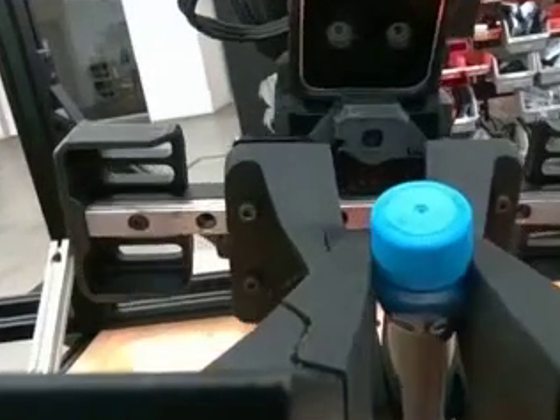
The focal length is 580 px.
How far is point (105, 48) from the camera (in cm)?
487.8
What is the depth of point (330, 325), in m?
0.069
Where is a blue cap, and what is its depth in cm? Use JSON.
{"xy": [420, 234], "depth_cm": 8.6}
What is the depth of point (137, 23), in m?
4.849
